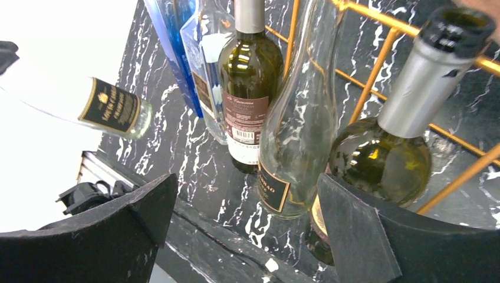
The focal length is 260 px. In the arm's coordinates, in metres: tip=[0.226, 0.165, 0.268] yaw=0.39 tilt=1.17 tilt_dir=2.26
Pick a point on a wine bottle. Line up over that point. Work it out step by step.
Wine bottle: at (299, 129)
Where the gripper would land: (346, 186)
Error right in the image ≈ 0.003 m
Error up in the image ≈ 0.045 m
Image right, in the arm's axes = (cos(yaw), sin(yaw)) = (cos(0.39), sin(0.39)) = (0.925, 0.380)
Image up, in the arm's axes = (-sin(yaw), cos(yaw)) = (-0.380, 0.925)
Move = error right · image right + error up · image up = 0.003 · (0.925, 0.380) + 0.045 · (-0.380, 0.925) = (-0.014, 0.043) m
New position = tip + move = (0.226, 0.165) + (-0.014, 0.043) = (0.212, 0.208) m
Length of the move = √((-0.014)² + 0.043²) = 0.045 m
Already lined up (within 0.02 m)? 0.045 ≥ 0.02, so no
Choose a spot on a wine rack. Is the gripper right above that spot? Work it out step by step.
Wine rack: at (400, 28)
Where the gripper would land: (346, 186)
Error right in the image ≈ 0.090 m
Error up in the image ≈ 0.086 m
Image right, in the arm's axes = (cos(yaw), sin(yaw)) = (cos(0.39), sin(0.39)) = (0.925, 0.380)
Image up, in the arm's axes = (-sin(yaw), cos(yaw)) = (-0.380, 0.925)
Move = error right · image right + error up · image up = 0.090 · (0.925, 0.380) + 0.086 · (-0.380, 0.925) = (0.051, 0.114) m
New position = tip + move = (0.226, 0.165) + (0.051, 0.114) = (0.277, 0.279) m
Length of the move = √(0.051² + 0.114²) = 0.125 m
Lined up (within 0.02 m)? 0.125 ≥ 0.02, so no
